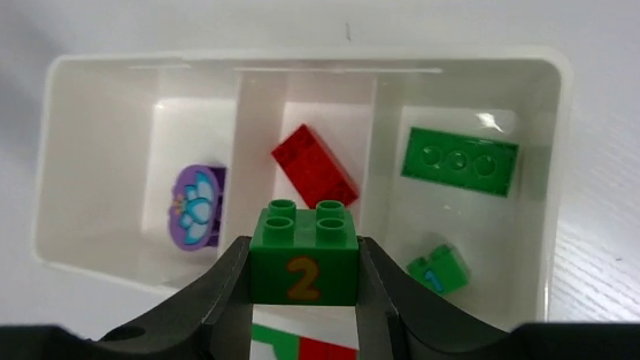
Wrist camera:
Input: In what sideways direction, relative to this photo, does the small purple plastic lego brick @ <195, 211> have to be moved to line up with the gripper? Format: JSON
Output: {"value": "right"}
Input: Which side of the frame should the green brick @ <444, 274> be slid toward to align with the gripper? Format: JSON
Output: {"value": "left"}
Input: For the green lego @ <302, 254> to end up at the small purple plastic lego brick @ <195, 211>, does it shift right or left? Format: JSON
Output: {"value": "left"}
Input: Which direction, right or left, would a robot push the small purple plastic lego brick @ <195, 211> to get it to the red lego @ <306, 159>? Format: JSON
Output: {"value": "right"}
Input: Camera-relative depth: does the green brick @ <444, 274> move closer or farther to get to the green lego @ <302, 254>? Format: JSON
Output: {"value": "closer"}
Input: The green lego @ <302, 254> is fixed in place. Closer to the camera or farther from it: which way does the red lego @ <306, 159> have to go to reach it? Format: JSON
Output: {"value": "closer"}
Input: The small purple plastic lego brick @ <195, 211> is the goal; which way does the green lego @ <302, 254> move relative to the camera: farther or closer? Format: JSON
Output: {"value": "farther"}
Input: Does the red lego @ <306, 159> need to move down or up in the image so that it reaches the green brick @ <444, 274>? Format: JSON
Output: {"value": "down"}
